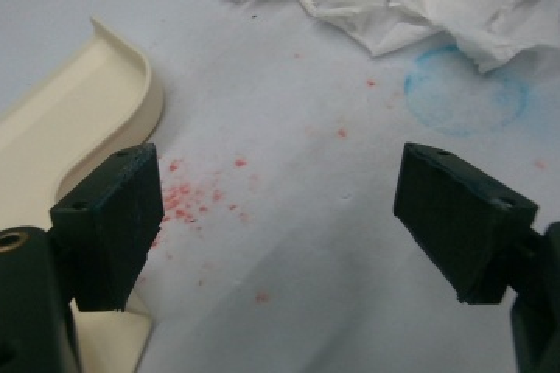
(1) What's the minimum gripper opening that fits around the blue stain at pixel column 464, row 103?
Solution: about 0.045 metres
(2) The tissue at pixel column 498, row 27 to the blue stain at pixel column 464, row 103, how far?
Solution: about 0.046 metres
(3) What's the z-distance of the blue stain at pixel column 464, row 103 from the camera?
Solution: about 0.137 metres
